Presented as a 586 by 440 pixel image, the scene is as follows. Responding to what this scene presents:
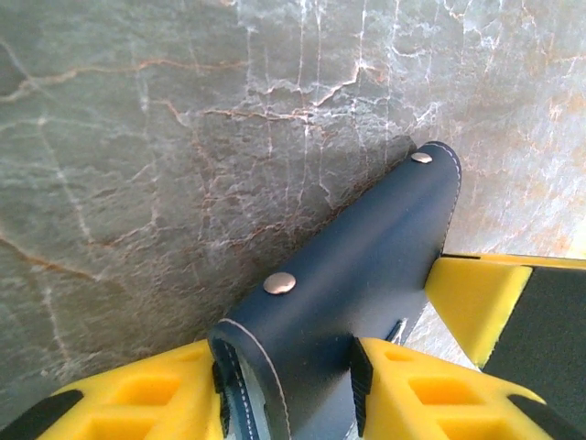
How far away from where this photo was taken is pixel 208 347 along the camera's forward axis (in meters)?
0.08

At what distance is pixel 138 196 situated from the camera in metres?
0.07

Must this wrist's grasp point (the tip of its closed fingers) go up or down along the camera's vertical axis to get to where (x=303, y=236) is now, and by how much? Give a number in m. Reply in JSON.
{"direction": "up", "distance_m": 0.030}

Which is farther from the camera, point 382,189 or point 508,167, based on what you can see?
point 508,167

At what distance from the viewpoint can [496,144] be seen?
186mm

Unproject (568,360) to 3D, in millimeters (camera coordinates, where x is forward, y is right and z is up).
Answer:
(100, 78, -39)

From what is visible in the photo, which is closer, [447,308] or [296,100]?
[296,100]

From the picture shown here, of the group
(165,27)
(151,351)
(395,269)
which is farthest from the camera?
(395,269)

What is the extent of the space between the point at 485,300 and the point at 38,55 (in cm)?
12.6

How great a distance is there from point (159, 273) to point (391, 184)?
0.230 ft

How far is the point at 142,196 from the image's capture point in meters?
0.07

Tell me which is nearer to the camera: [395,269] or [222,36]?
[222,36]

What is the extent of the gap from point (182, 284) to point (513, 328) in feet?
0.32

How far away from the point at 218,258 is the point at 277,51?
50mm

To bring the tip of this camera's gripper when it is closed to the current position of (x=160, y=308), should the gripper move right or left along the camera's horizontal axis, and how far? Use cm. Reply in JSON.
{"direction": "left", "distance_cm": 3.1}

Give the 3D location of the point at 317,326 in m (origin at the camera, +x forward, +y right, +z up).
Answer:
(0.078, 0.006, -0.023)

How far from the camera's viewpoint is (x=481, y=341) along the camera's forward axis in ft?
0.36

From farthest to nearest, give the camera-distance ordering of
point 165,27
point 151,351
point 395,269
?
point 395,269 → point 151,351 → point 165,27

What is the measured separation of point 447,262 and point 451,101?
6.3 centimetres

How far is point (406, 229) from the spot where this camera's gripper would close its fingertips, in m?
0.05

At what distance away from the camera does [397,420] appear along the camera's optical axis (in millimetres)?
62

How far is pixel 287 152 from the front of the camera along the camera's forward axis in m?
0.09

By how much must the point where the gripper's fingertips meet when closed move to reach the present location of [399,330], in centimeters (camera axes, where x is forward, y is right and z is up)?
(3.1, 3.7, -0.3)

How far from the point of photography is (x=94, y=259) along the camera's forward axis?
0.07 meters

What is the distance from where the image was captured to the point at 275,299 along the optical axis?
7.5 cm

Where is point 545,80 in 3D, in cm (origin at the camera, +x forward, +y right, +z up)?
(20.2, 14.5, 8.0)

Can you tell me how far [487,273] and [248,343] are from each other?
86 mm
